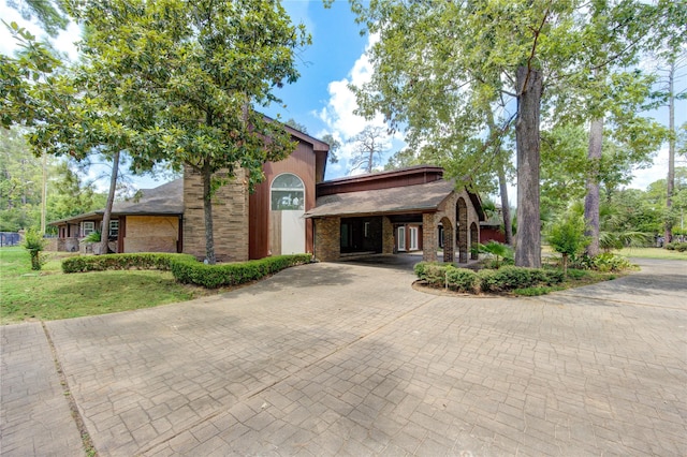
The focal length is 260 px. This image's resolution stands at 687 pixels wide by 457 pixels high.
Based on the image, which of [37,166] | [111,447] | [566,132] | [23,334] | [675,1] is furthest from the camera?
[37,166]

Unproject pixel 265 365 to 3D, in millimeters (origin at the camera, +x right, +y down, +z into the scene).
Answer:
(-1072, 1886, 3596)

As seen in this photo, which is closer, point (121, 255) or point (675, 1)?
point (675, 1)

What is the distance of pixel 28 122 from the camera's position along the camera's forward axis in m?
5.99

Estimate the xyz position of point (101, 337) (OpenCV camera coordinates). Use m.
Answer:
(-4.27, 1.92, 4.61)

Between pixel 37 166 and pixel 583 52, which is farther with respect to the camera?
pixel 37 166

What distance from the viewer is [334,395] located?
9.58 feet

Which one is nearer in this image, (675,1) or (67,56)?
(675,1)

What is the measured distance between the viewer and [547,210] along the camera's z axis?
19.7m

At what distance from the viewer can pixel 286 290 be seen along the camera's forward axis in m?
8.09

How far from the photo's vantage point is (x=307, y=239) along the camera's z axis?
1504 cm

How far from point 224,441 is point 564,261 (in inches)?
449

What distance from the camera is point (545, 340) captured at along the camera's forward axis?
432cm

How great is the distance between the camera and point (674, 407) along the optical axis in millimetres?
2689

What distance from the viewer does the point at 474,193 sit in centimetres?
1369

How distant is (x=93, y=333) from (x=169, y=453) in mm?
4103

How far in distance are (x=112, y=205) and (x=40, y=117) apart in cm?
891

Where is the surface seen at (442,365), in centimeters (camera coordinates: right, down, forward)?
(135, 186, 354)

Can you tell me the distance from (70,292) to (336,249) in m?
10.6

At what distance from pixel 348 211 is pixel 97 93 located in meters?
9.74

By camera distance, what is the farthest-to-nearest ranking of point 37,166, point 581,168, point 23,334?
point 37,166 → point 581,168 → point 23,334

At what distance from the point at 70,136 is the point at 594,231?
1946cm

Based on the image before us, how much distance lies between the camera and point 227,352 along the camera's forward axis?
4.00 meters
